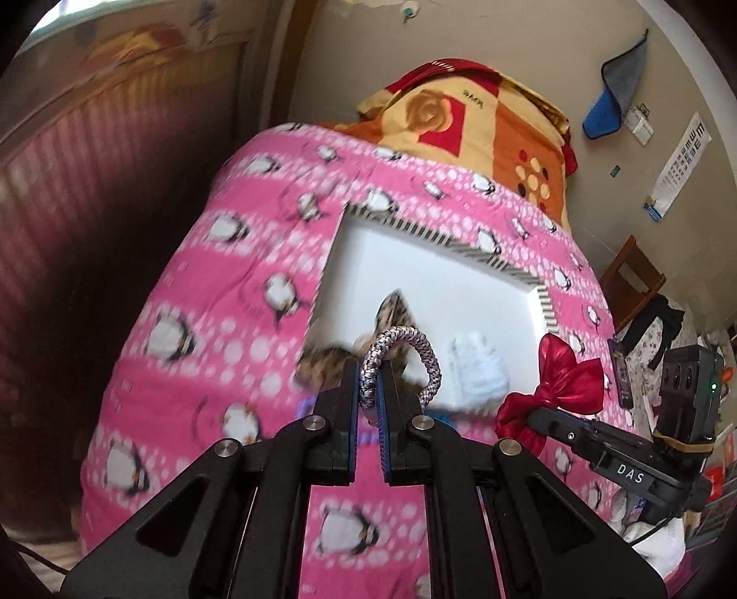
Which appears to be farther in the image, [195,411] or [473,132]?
[473,132]

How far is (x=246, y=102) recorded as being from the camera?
481 mm

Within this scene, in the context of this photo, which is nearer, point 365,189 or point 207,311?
point 207,311

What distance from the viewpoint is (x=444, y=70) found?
47.0 cm

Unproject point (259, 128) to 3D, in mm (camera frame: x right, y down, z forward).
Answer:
(-272, -449, 599)

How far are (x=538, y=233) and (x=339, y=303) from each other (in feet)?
1.52

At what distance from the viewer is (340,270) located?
31.9 cm

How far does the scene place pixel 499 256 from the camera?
0.44m

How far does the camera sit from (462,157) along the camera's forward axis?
49.5 centimetres

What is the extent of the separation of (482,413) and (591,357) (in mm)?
352

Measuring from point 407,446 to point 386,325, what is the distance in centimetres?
18.9

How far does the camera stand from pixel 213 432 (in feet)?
0.63

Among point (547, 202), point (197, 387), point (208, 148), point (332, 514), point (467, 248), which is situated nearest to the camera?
point (332, 514)

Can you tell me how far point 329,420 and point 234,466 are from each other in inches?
1.26

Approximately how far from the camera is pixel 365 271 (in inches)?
12.99

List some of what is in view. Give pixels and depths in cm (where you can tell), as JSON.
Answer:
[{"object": "pale blue fluffy scrunchie", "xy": [478, 368], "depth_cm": 26.1}, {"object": "leopard-print scrunchie", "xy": [390, 314], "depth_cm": 26.6}, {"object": "braided grey-and-white hair tie", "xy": [405, 359]}, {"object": "pink penguin-print blanket", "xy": [192, 295], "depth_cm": 24.1}]

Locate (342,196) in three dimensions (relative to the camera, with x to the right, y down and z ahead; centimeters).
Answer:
(-3.2, -15.3, 39.2)

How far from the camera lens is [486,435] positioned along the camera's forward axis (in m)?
0.26
